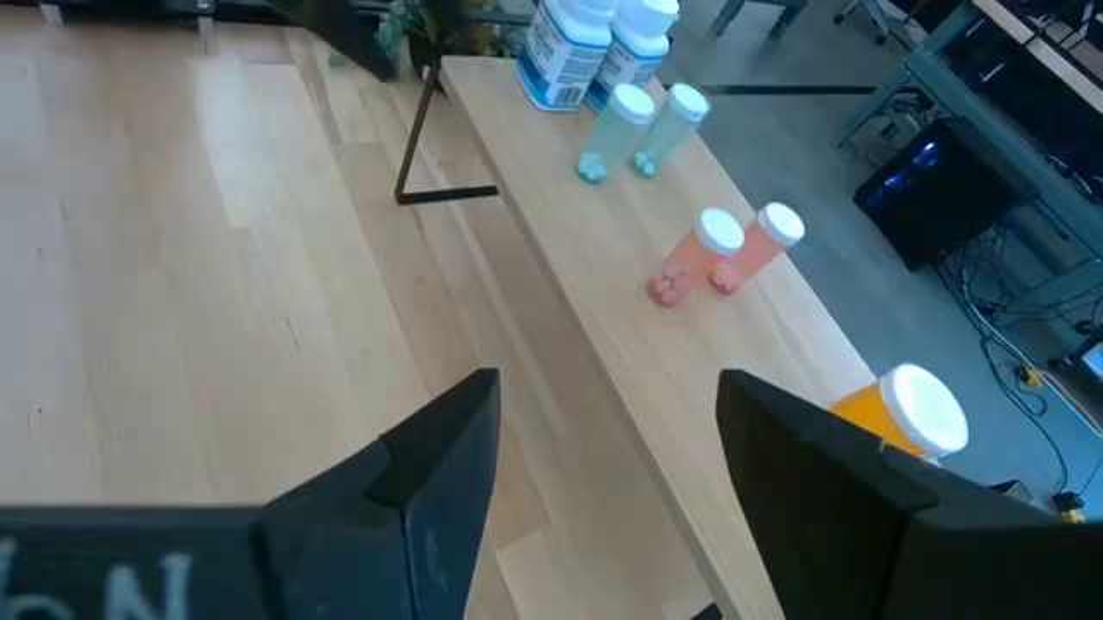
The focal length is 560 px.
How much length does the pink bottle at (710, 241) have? ~65 mm
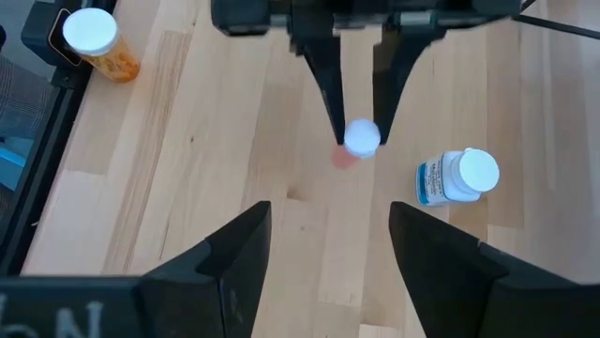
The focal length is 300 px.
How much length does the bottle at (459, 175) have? ~85 mm
